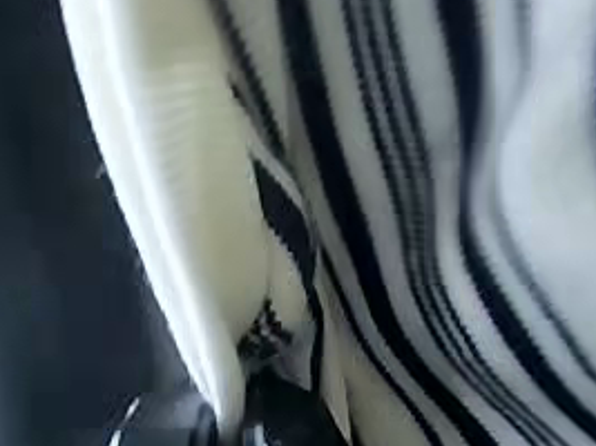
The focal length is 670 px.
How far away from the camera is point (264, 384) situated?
0.070 m

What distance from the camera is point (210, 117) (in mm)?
74

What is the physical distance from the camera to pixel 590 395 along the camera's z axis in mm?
76

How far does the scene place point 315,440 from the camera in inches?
2.59

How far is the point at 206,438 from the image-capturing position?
2.56 inches

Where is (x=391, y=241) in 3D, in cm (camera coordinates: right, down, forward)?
(1.3, 0.3, 9.4)

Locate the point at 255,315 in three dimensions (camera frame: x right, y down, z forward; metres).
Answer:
(-0.005, 0.010, 0.076)

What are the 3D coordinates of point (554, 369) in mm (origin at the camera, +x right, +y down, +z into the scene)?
(29, 17, 78)

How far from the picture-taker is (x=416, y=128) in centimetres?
9.0

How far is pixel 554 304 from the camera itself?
2.99 inches

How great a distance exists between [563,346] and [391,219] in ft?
0.092

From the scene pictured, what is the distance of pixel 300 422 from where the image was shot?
0.220 ft

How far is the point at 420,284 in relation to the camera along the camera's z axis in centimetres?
9.4
